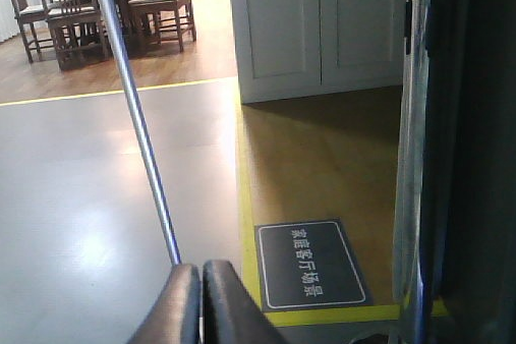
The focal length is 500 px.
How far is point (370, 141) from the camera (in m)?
2.260
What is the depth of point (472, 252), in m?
1.084
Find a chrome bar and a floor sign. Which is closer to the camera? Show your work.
Chrome bar: at (416, 203), depth ~ 92.6 cm
Floor sign: at (309, 264), depth ~ 156.3 cm
Compare the depths: 92.6 < 156.3
Answer: chrome bar
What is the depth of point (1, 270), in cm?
180.2
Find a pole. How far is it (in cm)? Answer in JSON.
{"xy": [140, 130], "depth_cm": 95.3}
